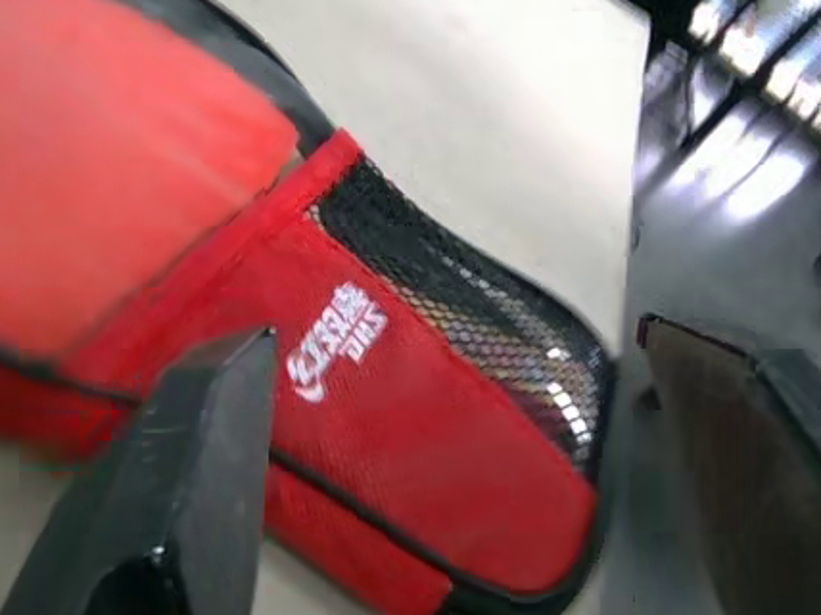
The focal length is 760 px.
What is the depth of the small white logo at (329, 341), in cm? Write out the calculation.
Real span ≈ 1.4 cm
Edges: (311, 328), (360, 363)
Span in the image = sqrt((360 - 311)^2 + (363 - 328)^2) = 60 px
Depth = focal length * real span / span in the image = 760 * 1.4 / 60 = 17.7 cm
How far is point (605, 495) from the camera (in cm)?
19.8
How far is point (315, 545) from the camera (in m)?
0.153
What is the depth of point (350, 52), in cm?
31.8
